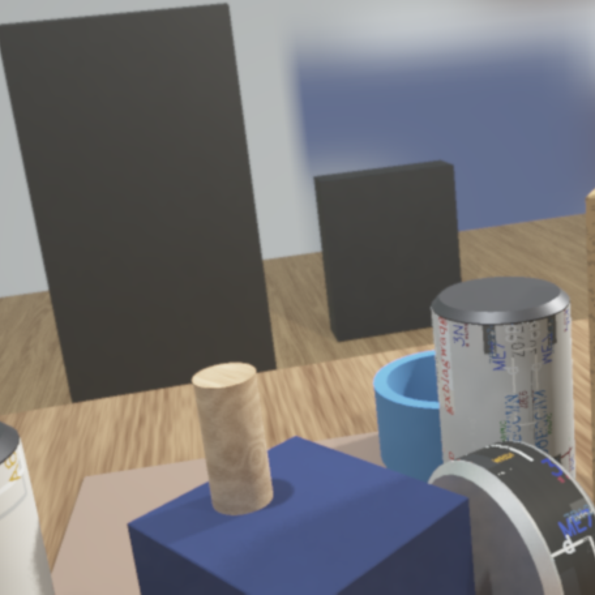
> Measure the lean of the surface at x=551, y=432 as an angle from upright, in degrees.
0
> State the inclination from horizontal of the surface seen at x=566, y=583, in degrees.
74
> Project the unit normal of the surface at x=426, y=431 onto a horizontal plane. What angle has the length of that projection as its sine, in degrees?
90
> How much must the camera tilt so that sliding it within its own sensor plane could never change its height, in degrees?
74
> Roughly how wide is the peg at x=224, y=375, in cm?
2.4
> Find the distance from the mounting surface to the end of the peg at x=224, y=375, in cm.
5.2
